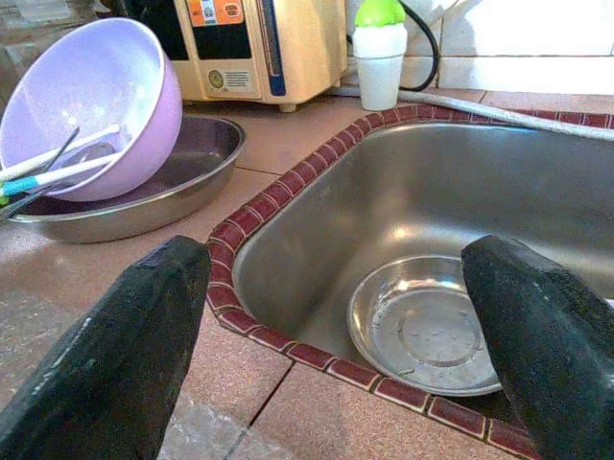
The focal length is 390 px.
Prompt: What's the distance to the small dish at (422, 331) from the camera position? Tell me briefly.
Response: About 0.345 metres from the camera.

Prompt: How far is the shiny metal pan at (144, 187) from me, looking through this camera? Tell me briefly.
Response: Close to 0.295 metres.

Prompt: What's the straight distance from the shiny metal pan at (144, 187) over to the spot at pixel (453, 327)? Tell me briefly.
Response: Roughly 0.281 metres in a straight line.

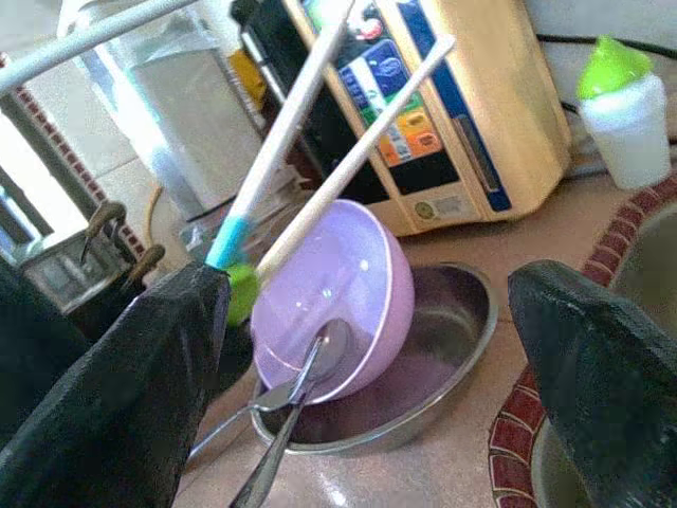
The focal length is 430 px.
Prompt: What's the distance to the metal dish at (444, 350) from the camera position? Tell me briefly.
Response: About 0.279 metres from the camera.

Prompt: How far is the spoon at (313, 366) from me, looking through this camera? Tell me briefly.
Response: Close to 0.294 metres.

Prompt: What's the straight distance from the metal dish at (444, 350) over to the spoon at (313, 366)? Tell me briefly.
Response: Roughly 0.089 metres in a straight line.

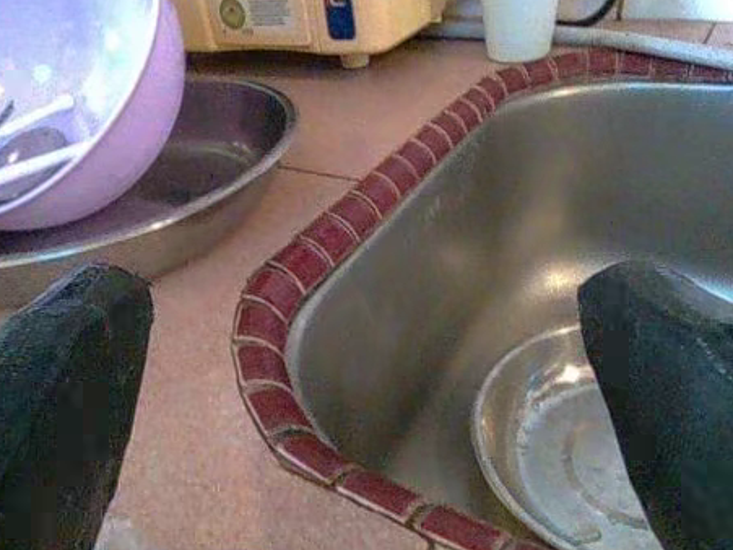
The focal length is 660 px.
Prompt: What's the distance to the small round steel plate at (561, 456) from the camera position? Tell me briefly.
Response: About 0.341 metres from the camera.

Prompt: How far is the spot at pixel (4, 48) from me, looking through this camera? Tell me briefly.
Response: Close to 0.295 metres.

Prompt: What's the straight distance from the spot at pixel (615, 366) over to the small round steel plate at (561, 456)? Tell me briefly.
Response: Roughly 0.268 metres in a straight line.

